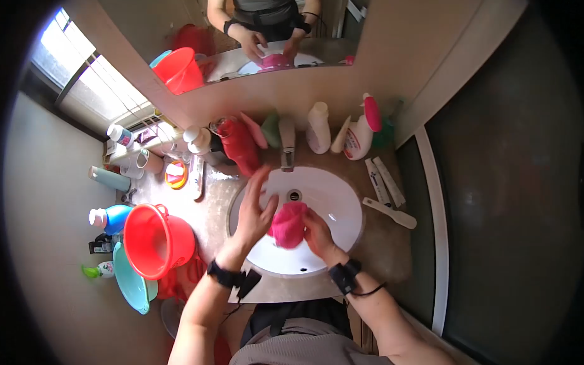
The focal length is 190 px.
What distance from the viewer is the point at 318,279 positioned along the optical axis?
1.693 ft

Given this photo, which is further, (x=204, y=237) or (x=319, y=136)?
(x=204, y=237)

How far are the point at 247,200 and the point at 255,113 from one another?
0.25 m

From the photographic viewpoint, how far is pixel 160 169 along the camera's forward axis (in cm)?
64.6

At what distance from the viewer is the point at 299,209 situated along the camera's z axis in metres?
0.47

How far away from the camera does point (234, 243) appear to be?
1.139ft

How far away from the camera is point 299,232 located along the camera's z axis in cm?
48.4

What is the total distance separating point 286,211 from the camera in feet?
1.59

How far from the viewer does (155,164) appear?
64.8 cm

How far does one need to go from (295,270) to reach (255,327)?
233 millimetres

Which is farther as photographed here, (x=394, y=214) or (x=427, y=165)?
(x=394, y=214)

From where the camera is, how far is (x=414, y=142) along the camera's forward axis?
0.50m

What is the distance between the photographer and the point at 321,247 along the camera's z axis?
1.430 feet

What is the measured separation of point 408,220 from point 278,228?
15.46 inches

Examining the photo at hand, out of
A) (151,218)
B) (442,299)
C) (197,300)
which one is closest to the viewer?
(197,300)

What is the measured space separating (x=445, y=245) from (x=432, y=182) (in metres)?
0.18

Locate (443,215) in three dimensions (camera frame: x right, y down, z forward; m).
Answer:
(0.390, 0.084, 0.383)

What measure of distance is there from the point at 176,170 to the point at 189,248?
276 mm

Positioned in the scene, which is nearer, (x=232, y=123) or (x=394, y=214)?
(x=232, y=123)

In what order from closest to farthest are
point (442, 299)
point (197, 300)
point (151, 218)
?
point (197, 300) → point (442, 299) → point (151, 218)

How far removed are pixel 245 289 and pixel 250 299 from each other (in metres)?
0.23

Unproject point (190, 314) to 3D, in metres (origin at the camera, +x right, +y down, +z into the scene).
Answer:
(-0.195, 0.247, 0.265)

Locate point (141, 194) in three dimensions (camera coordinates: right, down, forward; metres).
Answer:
(-0.629, 0.043, 0.628)
